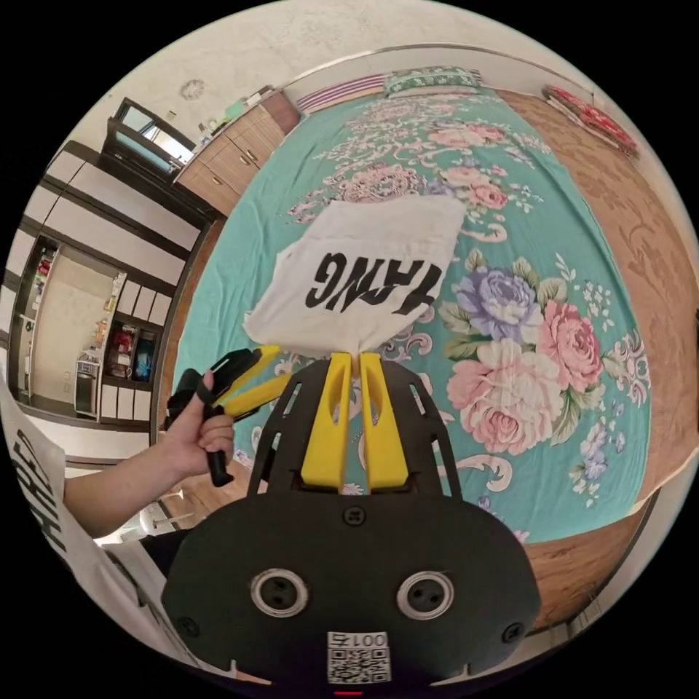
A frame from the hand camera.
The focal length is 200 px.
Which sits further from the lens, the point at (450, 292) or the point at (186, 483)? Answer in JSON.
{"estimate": "point at (186, 483)"}
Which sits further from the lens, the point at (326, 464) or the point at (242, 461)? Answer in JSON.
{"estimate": "point at (242, 461)"}
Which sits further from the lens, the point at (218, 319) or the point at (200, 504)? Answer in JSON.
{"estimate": "point at (200, 504)"}
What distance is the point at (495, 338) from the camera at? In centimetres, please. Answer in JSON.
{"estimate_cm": 23.5}
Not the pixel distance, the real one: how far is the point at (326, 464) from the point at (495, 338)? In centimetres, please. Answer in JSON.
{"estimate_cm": 27.3}
